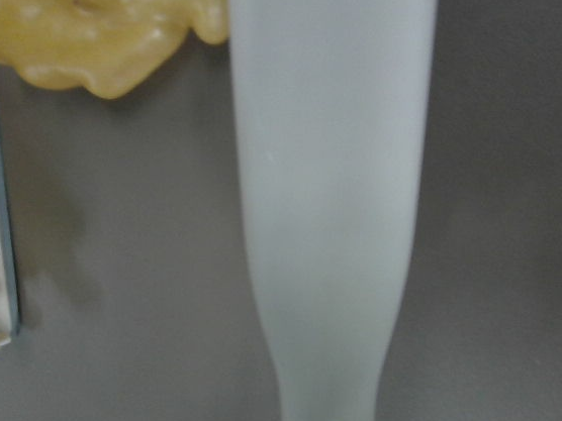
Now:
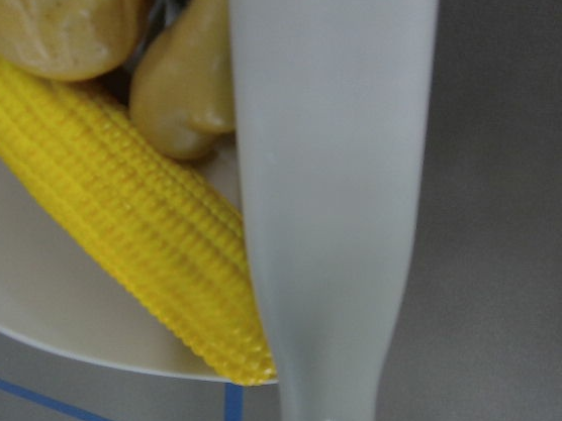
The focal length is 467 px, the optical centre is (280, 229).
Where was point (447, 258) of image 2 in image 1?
[58, 254]
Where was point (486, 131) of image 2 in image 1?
[52, 164]
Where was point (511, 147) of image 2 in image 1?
[67, 176]
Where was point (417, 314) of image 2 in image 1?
[54, 296]
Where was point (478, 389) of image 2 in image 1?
[100, 358]
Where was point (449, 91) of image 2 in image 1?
[28, 136]
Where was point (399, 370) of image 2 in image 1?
[55, 341]
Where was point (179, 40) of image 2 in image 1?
out of view
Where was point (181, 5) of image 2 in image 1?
out of view
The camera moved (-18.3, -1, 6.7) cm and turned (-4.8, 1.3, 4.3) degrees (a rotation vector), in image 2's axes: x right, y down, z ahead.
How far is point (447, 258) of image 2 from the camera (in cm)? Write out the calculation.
In image 1: (58, 254)
Lens distortion: small
Without the rotation = (58, 254) rotated by (4.8, -1.3, -4.3) degrees = (47, 232)
Shift in x = 47 − 447 = -400 px
Pixels from centre = 47 − 280 = -233 px
Depth = (focal length × move right − pixels from centre × move ahead) / shift = (467 × (-18.3) − (-233) × 6.7) / (-400) = (-8546.1 − (-1561.1)) / (-400) = -6985 / (-400) = 17.5 cm
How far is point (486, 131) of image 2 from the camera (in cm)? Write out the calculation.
In image 1: (52, 164)
Lens distortion: small
Without the rotation = (52, 164) rotated by (4.8, -1.3, -4.3) degrees = (30, 141)
Shift in x = 30 − 486 = -456 px
Pixels from centre = 30 − 280 = -250 px
Depth = (focal length × move right − pixels from centre × move ahead) / shift = (467 × (-18.3) − (-250) × 6.7) / (-456) = (-8546.1 − (-1675)) / (-456) = -6871.1 / (-456) = 15.1 cm
